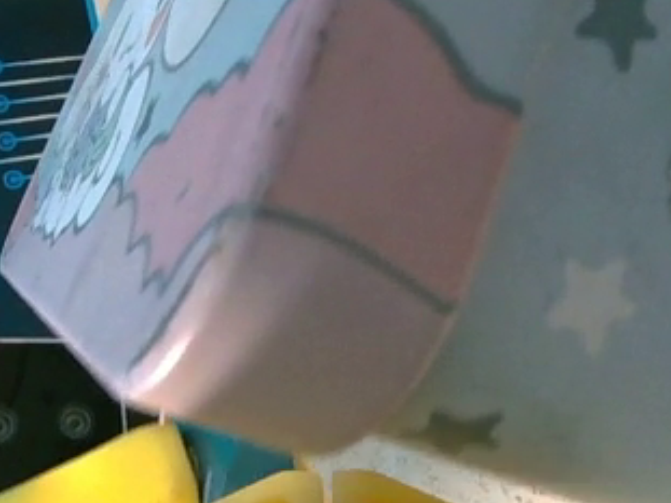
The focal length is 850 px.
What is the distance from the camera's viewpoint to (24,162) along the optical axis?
0.763 metres

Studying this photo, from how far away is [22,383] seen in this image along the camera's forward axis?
0.652 ft

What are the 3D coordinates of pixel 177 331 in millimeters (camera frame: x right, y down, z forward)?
(-10, 5, 51)

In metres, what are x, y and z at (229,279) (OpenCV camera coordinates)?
(-0.006, 0.002, 0.050)

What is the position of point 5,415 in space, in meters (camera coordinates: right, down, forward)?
(-0.076, 0.038, 0.195)

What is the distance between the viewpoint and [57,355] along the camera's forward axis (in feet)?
0.672

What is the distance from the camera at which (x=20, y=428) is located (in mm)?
195

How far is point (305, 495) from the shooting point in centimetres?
8.5

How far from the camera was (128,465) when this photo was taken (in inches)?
4.78

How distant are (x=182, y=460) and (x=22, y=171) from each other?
702 mm

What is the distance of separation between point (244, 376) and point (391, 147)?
17 millimetres

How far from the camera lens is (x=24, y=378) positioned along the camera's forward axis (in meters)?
0.200

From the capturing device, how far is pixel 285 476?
89 millimetres

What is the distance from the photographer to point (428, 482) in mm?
306
